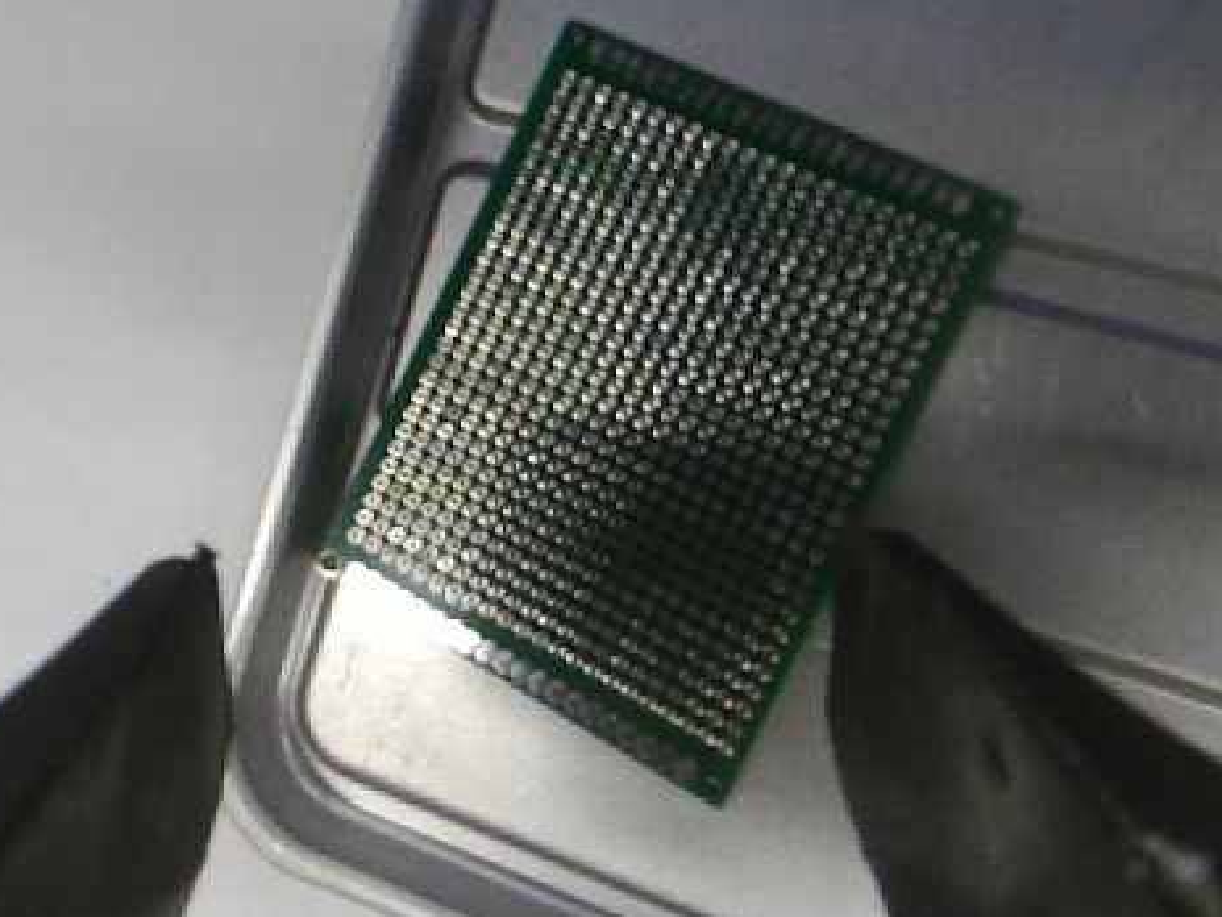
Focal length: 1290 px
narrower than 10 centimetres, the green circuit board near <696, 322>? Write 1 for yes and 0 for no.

1

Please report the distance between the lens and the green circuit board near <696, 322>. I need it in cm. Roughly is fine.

16 centimetres

